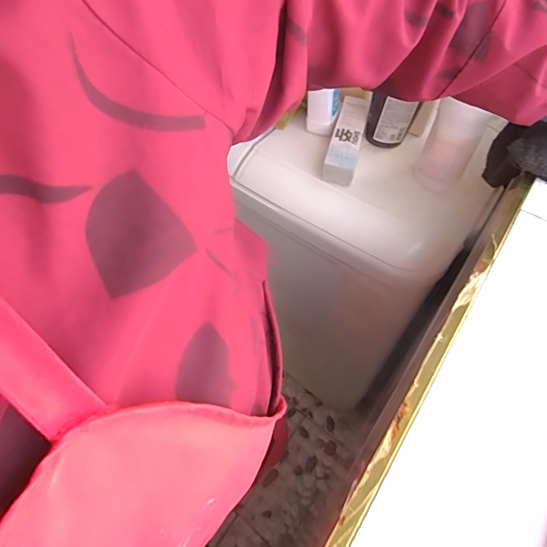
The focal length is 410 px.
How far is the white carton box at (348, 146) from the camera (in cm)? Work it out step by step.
Endpoints: (358, 95), (334, 184)
Real size ≈ 14.5 cm
Size in the image = √((358 - 334)² + (184 - 95)²) = 92 px
Depth = focal length × real size / size in the image = 410 × 14.5 / 92 = 64.6 cm
